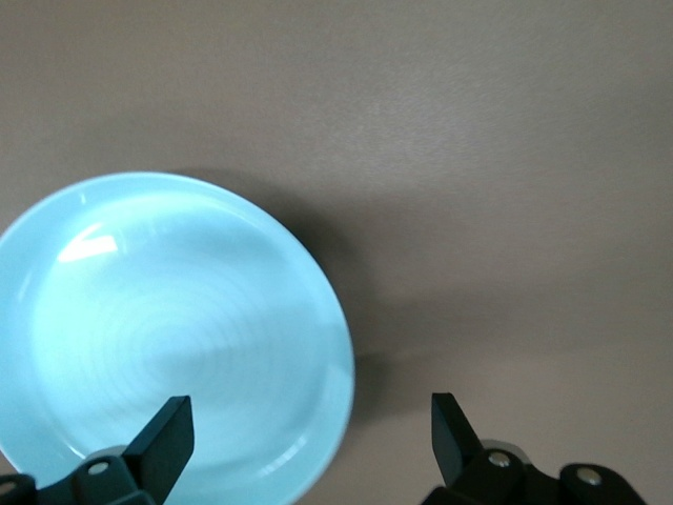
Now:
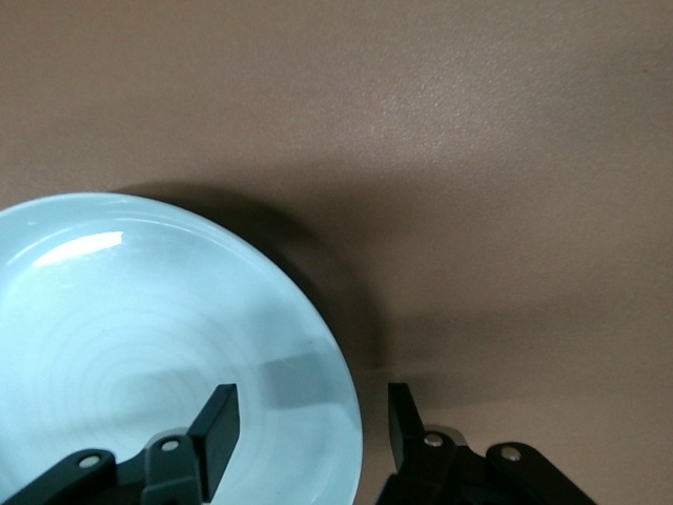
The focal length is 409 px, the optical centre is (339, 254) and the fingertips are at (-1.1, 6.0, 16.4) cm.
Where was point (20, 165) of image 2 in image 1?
[76, 152]
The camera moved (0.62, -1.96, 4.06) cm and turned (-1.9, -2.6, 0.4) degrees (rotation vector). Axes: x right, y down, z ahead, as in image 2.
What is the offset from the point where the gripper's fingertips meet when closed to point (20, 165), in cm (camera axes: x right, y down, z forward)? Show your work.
Same point in image 1: (76, 152)
Lens distortion: small
Without the rotation = (76, 152) rotated by (1.9, 2.6, -0.4) degrees = (99, 142)
Parallax in x = 99 − 20 = 79 px
Pixels from centre = 99 − 339 = -240 px
Depth = (focal length × move right − pixels from centre × move ahead) ÷ parallax = (409 × 0.62 − (-240) × 4.06) ÷ 79 = (253.58 − (-974.4)) ÷ 79 = 1227.98 ÷ 79 = 15.5 cm
Right of the camera = (x − centre x) × depth ÷ focal length = (20 − 339) × 15.5 ÷ 409 = -12.1 cm
Down from the camera = (y − centre y) × depth ÷ focal length = (165 − 254) × 15.5 ÷ 409 = -3.4 cm
From the fingertips = (right, down, depth) − fingertips = (-12.1, -3.4, 15.5) − (-1.1, 6.0, 16.4) = (-11.0, -9.4, -0.9) cm
Between the fingers? no
